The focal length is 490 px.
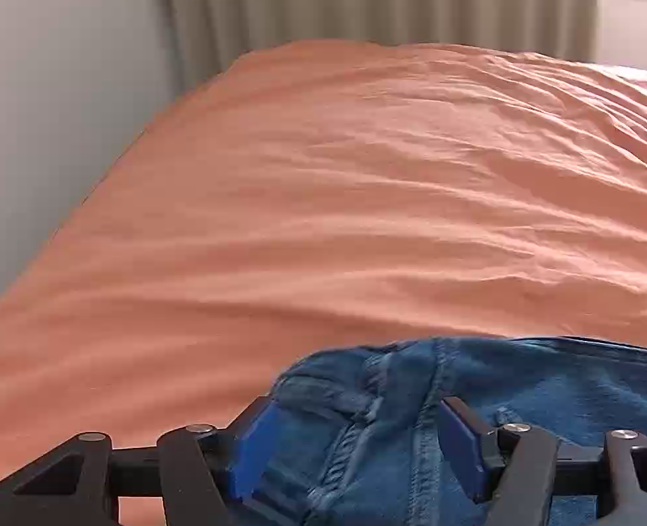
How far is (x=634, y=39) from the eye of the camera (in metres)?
1.385

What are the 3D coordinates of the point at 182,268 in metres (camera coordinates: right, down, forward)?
(-0.120, 0.004, 0.413)

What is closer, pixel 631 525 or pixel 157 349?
pixel 631 525

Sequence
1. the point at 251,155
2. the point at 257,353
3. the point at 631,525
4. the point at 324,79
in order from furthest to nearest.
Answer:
the point at 324,79 > the point at 251,155 > the point at 257,353 > the point at 631,525

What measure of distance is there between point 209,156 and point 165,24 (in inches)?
46.51

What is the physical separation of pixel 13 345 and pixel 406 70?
729mm

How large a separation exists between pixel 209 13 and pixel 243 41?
159 mm

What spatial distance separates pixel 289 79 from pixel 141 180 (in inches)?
13.25

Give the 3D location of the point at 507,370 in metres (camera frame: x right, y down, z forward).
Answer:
(0.113, 0.066, 0.288)

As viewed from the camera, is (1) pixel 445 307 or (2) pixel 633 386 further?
(1) pixel 445 307

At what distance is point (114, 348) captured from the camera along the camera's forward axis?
34.7cm

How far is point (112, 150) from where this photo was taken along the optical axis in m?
1.257

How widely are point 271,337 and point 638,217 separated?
394 mm

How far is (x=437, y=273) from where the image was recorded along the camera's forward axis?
1.287ft

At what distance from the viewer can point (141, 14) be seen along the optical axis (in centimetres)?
131.2

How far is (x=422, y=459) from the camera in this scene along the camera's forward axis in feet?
0.787

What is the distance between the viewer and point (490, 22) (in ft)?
4.527

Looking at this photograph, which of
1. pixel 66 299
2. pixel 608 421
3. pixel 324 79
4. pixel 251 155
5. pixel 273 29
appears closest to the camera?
pixel 608 421

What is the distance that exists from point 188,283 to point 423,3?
53.51 inches

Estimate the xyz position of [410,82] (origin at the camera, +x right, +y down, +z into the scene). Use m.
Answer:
(0.137, -0.291, 0.758)

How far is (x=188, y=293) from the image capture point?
1.277ft

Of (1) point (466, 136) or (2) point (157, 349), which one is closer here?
(2) point (157, 349)

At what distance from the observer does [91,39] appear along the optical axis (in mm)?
1097
